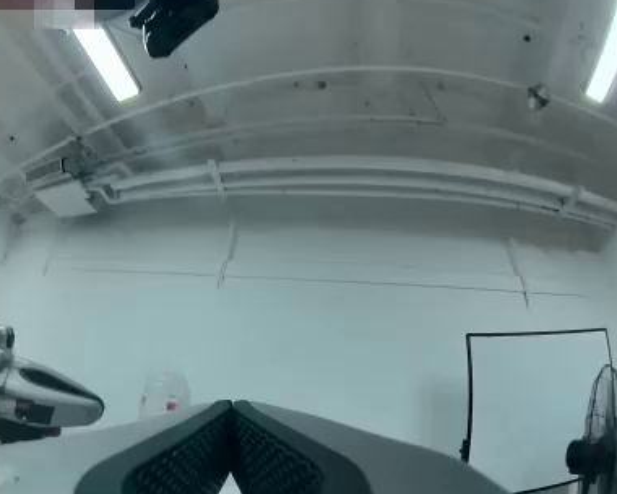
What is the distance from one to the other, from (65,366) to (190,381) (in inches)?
54.89

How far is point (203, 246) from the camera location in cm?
203.9

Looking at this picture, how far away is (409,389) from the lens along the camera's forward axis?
136.9 centimetres

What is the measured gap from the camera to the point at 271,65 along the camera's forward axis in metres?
1.850

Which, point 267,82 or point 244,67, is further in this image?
point 267,82

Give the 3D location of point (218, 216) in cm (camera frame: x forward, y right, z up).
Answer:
(222.9, -83.9, 30.3)

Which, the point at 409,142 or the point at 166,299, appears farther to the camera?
the point at 409,142

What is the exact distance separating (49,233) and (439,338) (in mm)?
4863

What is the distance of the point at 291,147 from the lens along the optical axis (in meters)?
2.495

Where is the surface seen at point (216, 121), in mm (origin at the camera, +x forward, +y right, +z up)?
(2276, -858, 1306)

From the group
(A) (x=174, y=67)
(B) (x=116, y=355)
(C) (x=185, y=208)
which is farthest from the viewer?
(C) (x=185, y=208)

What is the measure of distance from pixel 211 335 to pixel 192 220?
1.214m

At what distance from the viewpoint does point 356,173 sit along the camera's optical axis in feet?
5.735

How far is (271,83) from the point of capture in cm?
206.3

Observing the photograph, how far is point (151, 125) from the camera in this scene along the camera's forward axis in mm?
2180

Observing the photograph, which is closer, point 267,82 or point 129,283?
point 129,283

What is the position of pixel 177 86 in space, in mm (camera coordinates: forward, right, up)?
(1853, -1074, 1504)

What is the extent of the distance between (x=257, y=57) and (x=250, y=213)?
4.394 feet

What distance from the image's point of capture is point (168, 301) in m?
1.735

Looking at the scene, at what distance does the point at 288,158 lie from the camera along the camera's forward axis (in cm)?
166.1

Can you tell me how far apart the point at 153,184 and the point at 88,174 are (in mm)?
965

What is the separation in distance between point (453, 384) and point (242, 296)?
61.01 inches

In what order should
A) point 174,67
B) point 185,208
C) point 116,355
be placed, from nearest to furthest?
point 116,355
point 174,67
point 185,208
